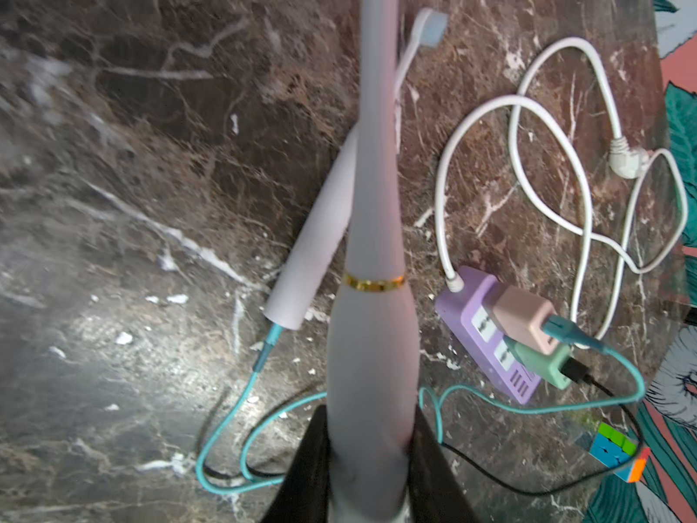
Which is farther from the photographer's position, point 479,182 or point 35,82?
point 479,182

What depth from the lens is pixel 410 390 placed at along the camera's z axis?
0.221ft

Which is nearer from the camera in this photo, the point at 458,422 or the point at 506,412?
the point at 458,422

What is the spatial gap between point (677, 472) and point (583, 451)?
258mm

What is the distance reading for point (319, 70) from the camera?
0.575 feet

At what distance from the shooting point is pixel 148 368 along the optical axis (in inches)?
6.72

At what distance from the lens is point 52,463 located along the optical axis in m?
0.162

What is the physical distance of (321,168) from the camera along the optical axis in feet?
0.616

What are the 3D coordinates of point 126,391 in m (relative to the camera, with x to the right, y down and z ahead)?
(-0.119, 0.065, 0.169)

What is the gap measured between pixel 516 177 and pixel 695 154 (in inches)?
16.63

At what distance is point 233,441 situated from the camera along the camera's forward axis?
0.659 feet

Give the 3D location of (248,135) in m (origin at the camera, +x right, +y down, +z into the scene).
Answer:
(-0.055, -0.066, 0.167)

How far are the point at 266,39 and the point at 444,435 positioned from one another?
342 mm

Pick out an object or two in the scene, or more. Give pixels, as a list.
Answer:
- electric toothbrush (371, 344)

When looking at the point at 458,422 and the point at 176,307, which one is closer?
the point at 176,307

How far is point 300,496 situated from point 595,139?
1.398 ft

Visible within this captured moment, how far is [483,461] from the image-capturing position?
1.112ft

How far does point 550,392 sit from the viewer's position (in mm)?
381
